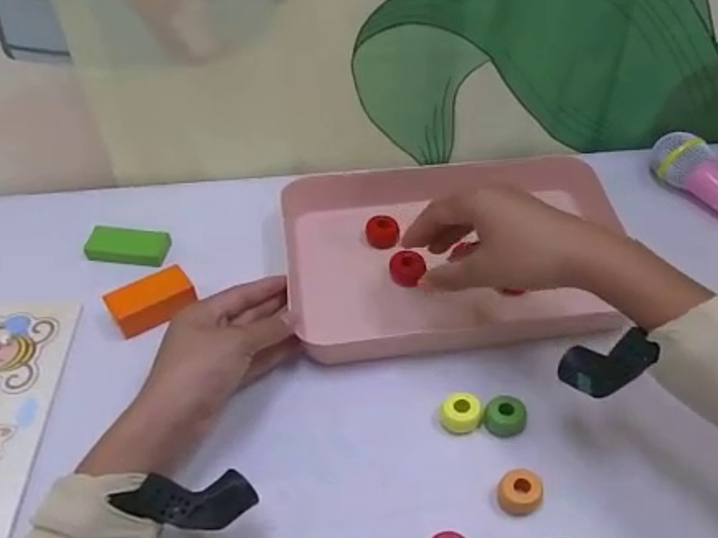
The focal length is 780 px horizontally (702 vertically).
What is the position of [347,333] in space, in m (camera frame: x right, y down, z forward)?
(-0.008, 0.053, 0.586)

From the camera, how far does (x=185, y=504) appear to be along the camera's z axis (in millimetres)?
437

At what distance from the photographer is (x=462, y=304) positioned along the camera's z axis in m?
0.603

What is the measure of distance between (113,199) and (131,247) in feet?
0.331

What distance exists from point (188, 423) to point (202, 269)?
20.5 cm

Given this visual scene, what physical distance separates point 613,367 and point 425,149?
32.4 cm

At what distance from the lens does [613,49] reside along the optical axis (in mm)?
635

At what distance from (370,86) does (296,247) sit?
16.1 cm

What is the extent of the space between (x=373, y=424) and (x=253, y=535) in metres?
0.108

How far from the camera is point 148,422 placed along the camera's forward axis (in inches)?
18.04

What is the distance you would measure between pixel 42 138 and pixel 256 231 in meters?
0.192

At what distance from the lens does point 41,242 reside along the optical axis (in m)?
0.671

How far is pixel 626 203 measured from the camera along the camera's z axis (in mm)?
682

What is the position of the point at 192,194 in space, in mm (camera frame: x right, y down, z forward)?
(-149, -75, 717)

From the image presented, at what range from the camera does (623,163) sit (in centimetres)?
71.2

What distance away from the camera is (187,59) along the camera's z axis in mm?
603

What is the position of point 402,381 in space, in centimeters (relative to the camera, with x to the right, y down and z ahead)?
(3.2, 8.9, 56.0)

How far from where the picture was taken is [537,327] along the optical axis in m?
0.597
